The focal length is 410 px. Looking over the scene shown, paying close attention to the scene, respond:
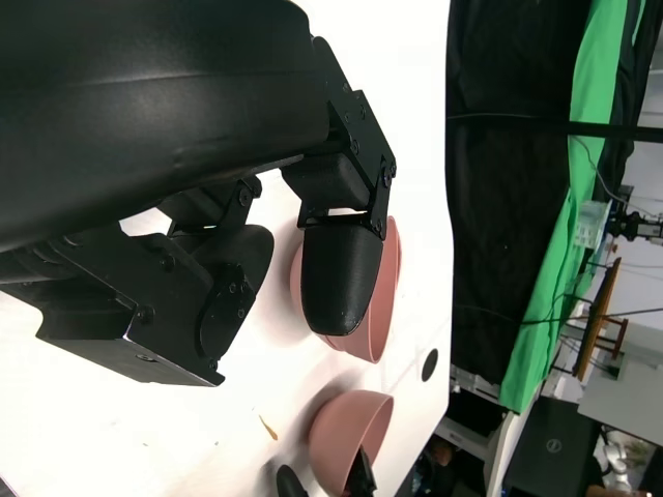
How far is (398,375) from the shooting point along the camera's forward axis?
1.968ft

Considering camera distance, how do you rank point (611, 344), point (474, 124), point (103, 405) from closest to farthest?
point (103, 405), point (474, 124), point (611, 344)

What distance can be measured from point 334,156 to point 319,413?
0.366 m

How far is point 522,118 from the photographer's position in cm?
75.1

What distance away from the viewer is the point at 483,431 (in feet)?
4.815

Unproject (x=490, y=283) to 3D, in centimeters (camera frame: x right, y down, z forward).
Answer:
(37.5, 8.5, 100.2)

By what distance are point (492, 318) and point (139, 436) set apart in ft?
3.088

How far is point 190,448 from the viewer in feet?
1.016

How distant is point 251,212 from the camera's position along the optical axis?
0.300 meters

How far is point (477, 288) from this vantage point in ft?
3.385

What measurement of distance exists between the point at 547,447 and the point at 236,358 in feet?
4.774

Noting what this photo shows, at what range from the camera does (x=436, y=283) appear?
2.076 feet

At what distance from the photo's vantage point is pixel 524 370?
1.053 meters

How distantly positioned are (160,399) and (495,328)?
3.117 ft

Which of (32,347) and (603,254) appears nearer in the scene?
(32,347)

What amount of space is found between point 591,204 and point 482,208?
0.295 meters

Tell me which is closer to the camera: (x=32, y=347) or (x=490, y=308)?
(x=32, y=347)

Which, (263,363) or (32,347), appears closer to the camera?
(32,347)

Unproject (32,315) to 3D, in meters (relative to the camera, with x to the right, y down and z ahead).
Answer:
(-0.151, 0.033, 0.202)

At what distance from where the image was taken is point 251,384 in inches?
13.70

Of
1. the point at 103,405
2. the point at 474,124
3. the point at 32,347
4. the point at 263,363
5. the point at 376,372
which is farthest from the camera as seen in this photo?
the point at 474,124

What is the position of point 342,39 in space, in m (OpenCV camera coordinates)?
(0.004, -0.171, 0.334)

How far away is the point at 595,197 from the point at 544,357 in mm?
459
